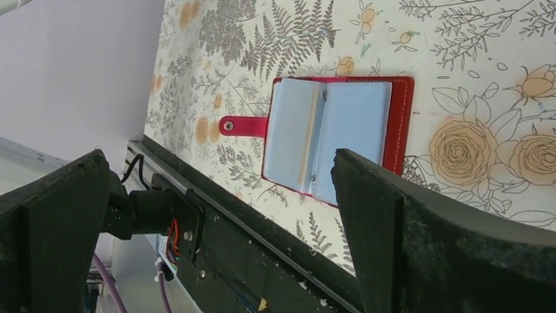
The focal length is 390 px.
Seen from the wrist camera, the red card holder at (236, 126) is offset from the fingertips by 1.5 cm right.
The along-axis distance from the fingertips to the red card holder works out to 16.5 cm.
